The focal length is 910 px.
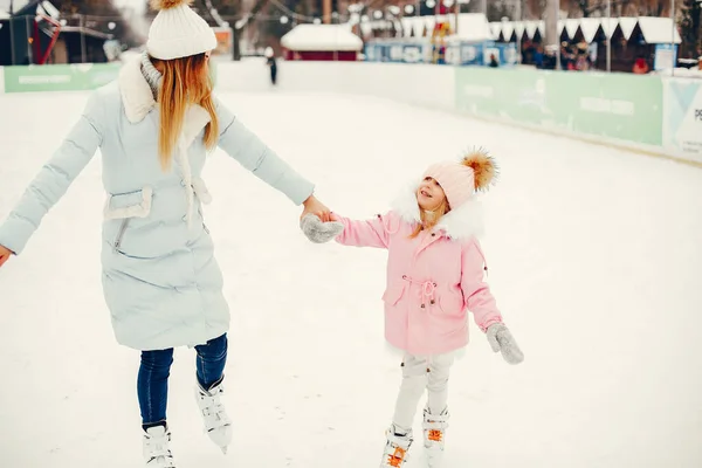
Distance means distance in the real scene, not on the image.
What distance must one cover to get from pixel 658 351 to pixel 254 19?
2214 centimetres

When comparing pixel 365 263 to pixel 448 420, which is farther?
pixel 365 263

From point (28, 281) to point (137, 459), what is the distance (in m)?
2.27

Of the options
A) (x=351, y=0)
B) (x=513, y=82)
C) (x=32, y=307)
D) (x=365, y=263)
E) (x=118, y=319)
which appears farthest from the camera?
(x=351, y=0)

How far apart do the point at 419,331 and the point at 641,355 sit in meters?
1.45

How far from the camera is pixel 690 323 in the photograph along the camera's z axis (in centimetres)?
380

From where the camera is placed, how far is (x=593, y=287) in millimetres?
4395

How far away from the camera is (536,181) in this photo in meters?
7.57

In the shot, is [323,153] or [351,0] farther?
[351,0]

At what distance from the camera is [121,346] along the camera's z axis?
11.5 ft

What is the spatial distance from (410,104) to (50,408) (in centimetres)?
1396

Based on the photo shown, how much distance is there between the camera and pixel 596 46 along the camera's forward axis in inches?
427

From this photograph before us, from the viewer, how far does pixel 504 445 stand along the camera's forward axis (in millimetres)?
2639

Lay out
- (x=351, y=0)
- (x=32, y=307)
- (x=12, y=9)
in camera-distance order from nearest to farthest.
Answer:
(x=32, y=307), (x=12, y=9), (x=351, y=0)

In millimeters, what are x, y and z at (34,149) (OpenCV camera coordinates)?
(-3409, -914, 9828)

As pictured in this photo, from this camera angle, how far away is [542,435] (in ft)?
8.87

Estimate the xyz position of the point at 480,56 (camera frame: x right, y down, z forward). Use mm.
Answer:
(2155, -2955, 15211)

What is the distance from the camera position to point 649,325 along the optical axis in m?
3.79

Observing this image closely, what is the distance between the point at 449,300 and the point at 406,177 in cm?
586

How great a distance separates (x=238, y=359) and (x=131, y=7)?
19440 mm

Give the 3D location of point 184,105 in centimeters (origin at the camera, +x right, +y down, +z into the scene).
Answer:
(-39, -30, 212)

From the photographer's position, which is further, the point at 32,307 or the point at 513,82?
the point at 513,82

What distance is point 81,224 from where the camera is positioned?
6051mm
